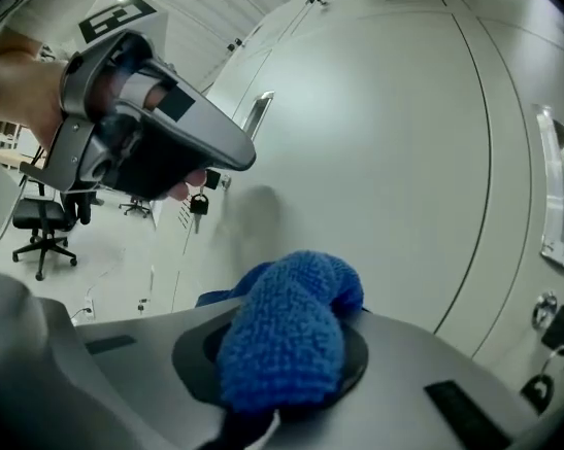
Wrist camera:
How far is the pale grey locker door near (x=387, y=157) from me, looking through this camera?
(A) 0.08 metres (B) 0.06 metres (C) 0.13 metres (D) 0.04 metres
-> A
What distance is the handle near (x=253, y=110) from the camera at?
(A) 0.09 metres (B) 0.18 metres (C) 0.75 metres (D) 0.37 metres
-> B
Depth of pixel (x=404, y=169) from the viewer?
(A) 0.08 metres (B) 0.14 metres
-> A
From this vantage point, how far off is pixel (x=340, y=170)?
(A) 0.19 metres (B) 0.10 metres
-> B
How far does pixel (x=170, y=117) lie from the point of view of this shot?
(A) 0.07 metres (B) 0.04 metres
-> A
